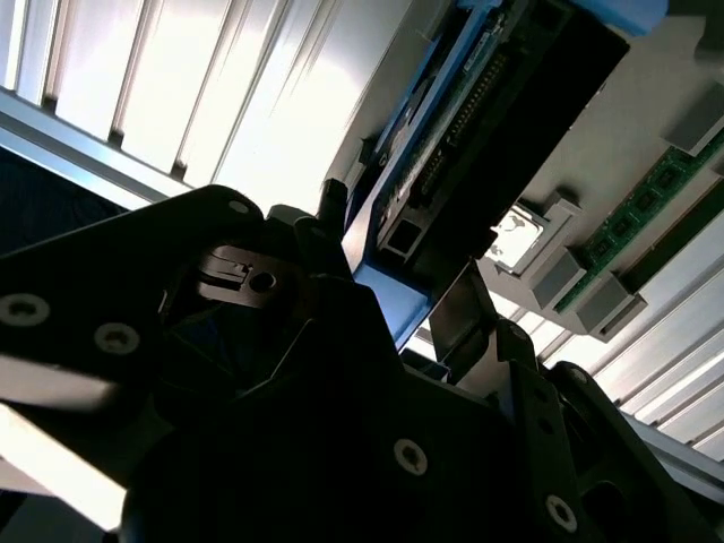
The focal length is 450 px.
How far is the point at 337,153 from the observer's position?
25.3 centimetres

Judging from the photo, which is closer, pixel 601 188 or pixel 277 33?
pixel 277 33

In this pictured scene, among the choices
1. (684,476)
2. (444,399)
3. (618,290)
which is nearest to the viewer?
(444,399)

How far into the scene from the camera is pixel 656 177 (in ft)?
0.780

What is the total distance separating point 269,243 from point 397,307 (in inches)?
1.44

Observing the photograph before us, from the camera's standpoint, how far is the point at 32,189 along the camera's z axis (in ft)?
3.776

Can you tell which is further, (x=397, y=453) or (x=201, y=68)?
(x=201, y=68)

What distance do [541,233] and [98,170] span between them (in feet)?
0.880

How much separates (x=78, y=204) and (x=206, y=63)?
1.140 m

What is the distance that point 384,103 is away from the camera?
236 mm

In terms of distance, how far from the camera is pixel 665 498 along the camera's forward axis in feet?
0.284

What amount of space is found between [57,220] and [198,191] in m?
1.343

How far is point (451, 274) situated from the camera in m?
0.115

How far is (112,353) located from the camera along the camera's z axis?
0.206ft

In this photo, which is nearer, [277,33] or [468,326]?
[468,326]

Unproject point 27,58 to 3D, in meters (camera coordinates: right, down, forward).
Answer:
(-0.182, -0.116, 0.243)

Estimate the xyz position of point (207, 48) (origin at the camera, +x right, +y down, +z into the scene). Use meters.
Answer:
(-0.081, -0.117, 0.234)

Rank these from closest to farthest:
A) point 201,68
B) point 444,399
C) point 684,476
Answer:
point 444,399 → point 201,68 → point 684,476

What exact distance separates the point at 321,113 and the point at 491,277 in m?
0.143

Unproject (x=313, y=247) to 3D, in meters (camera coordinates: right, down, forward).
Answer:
(-0.011, -0.005, 0.109)

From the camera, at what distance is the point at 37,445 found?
60 millimetres

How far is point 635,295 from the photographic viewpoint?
264 mm

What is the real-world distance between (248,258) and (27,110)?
24.6 cm
